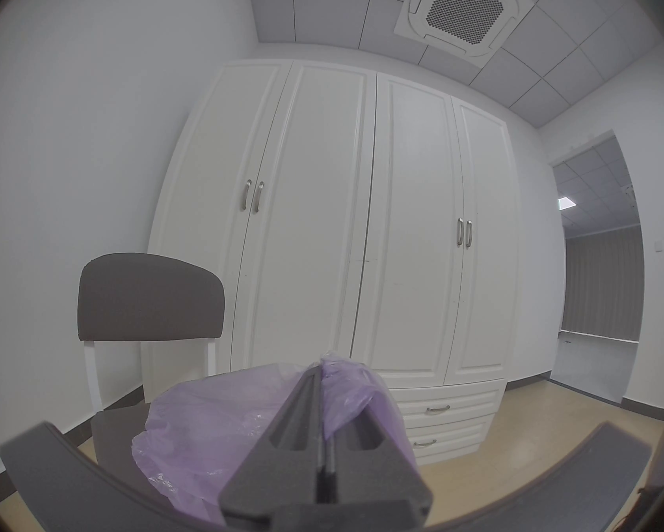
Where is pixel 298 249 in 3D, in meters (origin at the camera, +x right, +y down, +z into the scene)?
(-0.107, -0.053, 0.651)

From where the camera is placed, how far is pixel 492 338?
71.2 centimetres

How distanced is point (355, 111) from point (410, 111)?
254 mm

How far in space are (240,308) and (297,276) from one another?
0.707 ft

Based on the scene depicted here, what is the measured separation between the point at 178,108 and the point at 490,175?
4.719ft

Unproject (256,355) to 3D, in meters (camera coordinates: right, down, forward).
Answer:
(-0.248, 0.297, 0.618)

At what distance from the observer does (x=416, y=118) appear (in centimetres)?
72.9

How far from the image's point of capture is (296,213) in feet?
2.155

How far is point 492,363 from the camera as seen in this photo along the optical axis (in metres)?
0.708

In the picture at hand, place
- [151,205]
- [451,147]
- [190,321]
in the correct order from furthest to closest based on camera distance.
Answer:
[451,147] → [151,205] → [190,321]

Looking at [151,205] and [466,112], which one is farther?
[466,112]

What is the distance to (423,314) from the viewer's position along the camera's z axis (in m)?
0.684

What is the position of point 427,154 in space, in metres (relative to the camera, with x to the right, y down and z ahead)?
(0.391, -0.449, 0.722)

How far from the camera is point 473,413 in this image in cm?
67.9

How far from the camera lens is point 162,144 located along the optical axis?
59.6 centimetres

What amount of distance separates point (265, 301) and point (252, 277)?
8.9cm

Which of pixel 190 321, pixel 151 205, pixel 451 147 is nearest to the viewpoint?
pixel 190 321

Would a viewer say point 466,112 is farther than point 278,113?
Yes

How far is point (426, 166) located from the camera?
717 mm

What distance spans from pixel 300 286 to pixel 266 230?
0.214m

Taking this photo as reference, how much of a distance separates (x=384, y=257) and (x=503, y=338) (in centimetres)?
68.7

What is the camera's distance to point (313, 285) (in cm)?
64.9
